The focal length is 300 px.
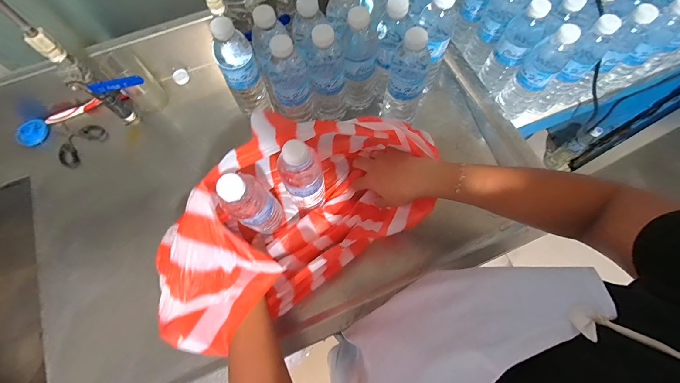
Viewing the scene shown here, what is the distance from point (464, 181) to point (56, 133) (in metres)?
0.773

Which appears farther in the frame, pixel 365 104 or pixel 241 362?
pixel 365 104

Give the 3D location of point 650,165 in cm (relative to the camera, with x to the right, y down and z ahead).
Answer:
(162.8, -13.4, 159.1)

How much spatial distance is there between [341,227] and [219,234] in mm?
212

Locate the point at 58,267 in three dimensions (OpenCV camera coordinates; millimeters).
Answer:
(-499, 134, 537)

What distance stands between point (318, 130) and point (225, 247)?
0.192 m

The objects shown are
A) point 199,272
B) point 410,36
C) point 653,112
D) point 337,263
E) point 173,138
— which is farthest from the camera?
point 653,112

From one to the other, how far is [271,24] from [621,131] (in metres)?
1.475

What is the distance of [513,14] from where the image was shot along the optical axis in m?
0.571

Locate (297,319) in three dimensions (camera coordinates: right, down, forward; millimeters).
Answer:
(-72, 215, 510)

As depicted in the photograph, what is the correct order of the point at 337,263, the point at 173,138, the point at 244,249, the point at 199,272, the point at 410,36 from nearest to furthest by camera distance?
1. the point at 199,272
2. the point at 244,249
3. the point at 410,36
4. the point at 337,263
5. the point at 173,138

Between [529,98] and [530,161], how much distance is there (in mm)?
129

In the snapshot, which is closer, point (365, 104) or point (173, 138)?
point (365, 104)

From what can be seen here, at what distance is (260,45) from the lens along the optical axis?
46.7 cm

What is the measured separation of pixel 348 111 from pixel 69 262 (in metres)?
0.584

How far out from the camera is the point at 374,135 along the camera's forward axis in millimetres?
436

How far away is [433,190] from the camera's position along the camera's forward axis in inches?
16.02

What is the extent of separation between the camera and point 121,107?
58.8 cm

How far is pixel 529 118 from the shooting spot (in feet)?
2.184

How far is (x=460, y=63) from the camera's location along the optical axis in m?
0.641

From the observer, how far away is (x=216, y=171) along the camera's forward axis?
0.368 meters

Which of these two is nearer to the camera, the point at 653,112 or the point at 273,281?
the point at 273,281

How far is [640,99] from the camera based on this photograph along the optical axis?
1.105m
